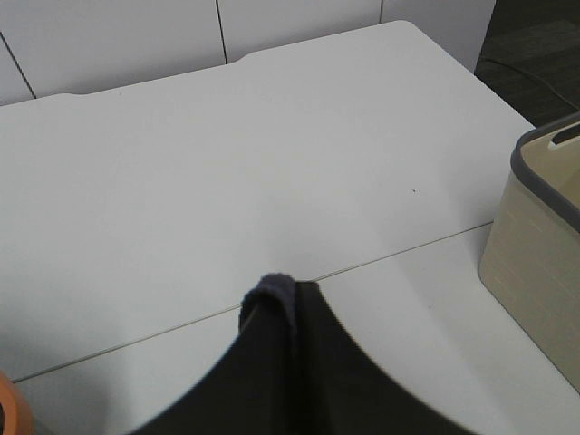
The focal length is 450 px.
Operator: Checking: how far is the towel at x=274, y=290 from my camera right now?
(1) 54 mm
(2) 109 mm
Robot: (2) 109 mm
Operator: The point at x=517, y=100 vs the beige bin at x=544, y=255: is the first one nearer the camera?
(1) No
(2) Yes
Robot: (1) No
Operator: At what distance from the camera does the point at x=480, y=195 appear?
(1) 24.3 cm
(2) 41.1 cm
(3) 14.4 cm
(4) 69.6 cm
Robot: (4) 69.6 cm
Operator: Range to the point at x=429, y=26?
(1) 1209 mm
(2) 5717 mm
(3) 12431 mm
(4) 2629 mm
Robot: (1) 1209 mm
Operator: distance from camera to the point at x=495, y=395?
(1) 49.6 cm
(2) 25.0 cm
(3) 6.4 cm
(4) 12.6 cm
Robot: (1) 49.6 cm
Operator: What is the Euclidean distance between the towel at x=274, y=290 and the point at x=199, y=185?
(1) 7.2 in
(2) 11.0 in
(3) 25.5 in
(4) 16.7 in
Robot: (3) 25.5 in
